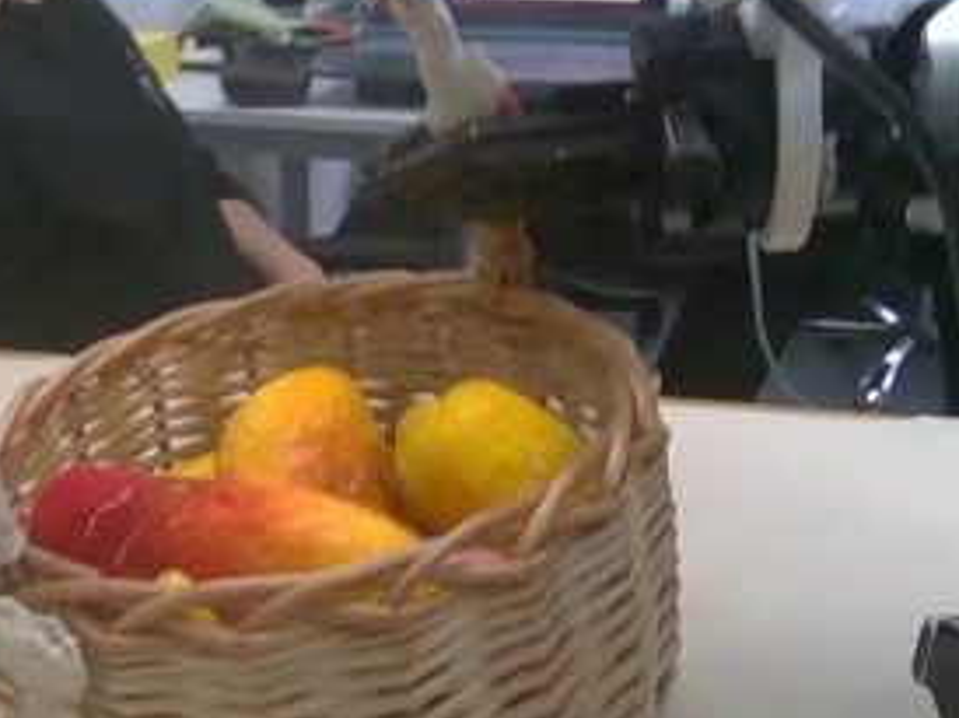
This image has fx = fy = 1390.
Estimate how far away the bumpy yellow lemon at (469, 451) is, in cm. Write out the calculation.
True size ≈ 4.7 cm
Opposite edges: (396, 481), (555, 416)
Size in pixels = √((555 − 396)² + (481 − 416)²) = 172 px
Depth = focal length × true size / size in pixels = 1390 × 4.7 / 172 = 38.0 cm
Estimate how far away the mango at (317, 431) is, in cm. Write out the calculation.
True size ≈ 4.4 cm
Opposite edges: (234, 414), (385, 445)
Size in pixels = √((385 − 234)² + (445 − 414)²) = 154 px
Depth = focal length × true size / size in pixels = 1390 × 4.4 / 154 = 39.7 cm
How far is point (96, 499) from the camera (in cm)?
35.4
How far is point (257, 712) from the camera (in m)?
0.30
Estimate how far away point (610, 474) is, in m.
0.32
